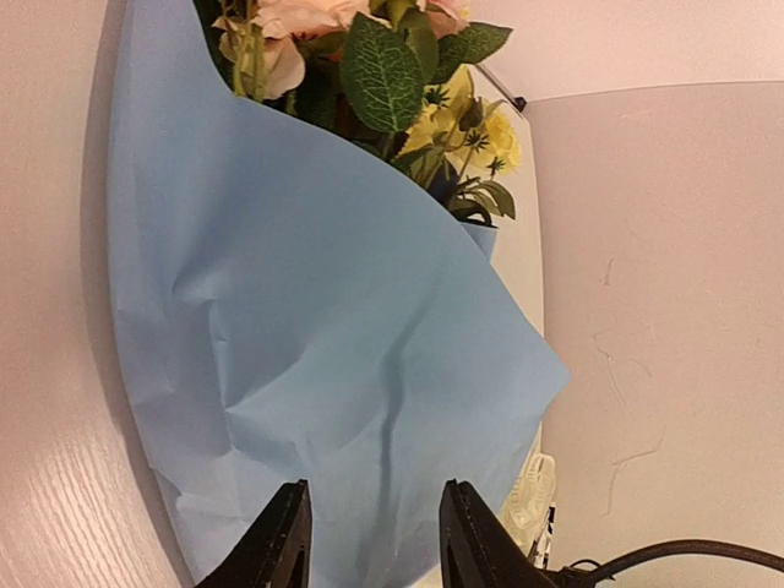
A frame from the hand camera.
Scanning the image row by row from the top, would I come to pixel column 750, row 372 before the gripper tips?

yes

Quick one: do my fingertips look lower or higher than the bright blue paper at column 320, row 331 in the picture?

lower

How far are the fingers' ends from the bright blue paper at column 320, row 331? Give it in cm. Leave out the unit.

8.8

